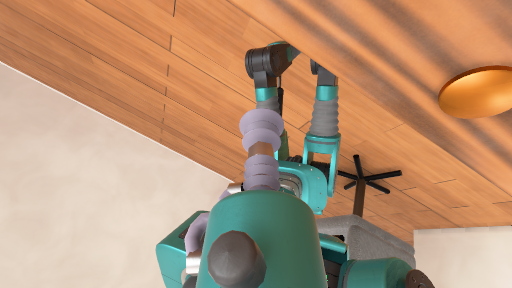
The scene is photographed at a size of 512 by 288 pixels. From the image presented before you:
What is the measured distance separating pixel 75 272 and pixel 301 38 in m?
2.855

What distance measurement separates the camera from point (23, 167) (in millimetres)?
2219

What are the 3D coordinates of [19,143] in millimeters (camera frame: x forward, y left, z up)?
(2275, 2410, 5)

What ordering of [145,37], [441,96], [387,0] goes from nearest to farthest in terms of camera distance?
1. [387,0]
2. [441,96]
3. [145,37]

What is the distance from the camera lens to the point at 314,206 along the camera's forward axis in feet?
2.261

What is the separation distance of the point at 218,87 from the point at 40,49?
1.719 meters

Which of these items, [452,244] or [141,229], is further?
[141,229]

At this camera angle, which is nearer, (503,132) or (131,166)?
(503,132)

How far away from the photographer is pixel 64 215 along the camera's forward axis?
7.245 feet

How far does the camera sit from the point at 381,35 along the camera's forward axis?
0.221 metres

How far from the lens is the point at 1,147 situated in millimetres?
2208

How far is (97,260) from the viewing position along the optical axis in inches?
85.93

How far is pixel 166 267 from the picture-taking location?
0.410 m

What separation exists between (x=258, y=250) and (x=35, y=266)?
2.976 meters

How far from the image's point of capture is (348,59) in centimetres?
25.3

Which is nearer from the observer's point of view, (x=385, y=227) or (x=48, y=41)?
(x=48, y=41)

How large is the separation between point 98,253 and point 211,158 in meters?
1.437

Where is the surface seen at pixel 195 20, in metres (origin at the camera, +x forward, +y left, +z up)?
(1.173, 0.318, 0.649)

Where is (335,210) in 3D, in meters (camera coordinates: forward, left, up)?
(2.589, -0.922, -0.771)

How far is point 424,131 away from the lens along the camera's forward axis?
297mm

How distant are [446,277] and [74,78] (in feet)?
12.396

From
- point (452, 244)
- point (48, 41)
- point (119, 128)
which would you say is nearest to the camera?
point (48, 41)

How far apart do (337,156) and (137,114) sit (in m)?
2.246
